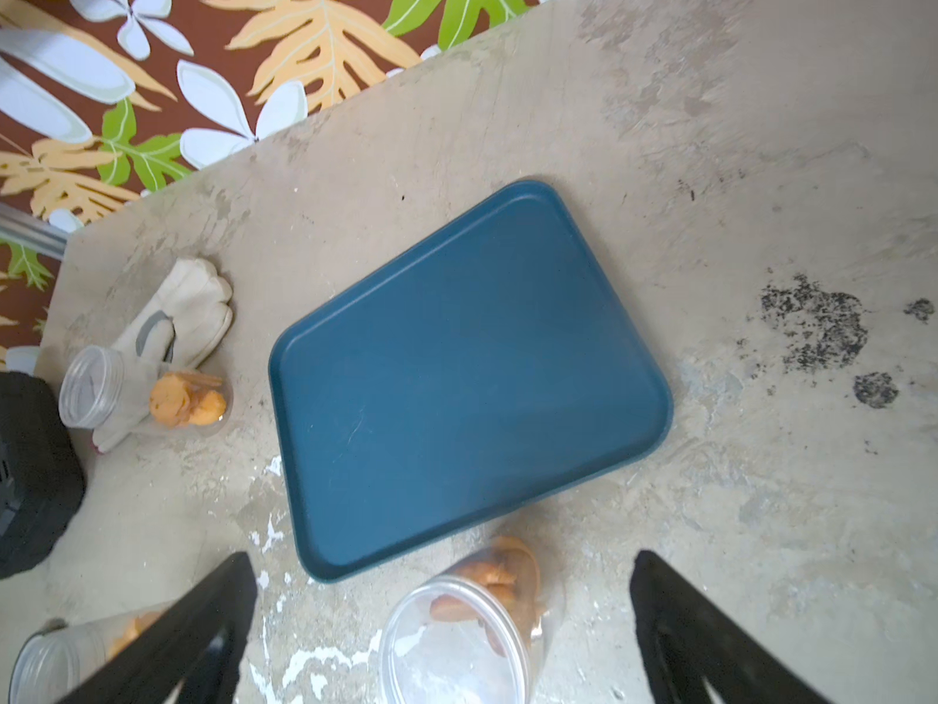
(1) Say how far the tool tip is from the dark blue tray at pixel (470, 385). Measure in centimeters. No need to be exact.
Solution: The dark blue tray at pixel (470, 385) is 22 centimeters away.
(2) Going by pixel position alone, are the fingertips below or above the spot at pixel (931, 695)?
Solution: In the picture, the fingertips are above the spot at pixel (931, 695).
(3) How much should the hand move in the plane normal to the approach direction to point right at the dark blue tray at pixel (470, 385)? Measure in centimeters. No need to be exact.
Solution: To line the gripper up with the dark blue tray at pixel (470, 385) in its own frame, it should move 2 centimeters right and 7 centimeters down.
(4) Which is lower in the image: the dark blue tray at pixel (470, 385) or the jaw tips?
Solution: In the image, the jaw tips appear lower than the dark blue tray at pixel (470, 385).
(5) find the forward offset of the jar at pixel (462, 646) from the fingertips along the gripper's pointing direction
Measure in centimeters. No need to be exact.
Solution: Around 3 centimeters forward.
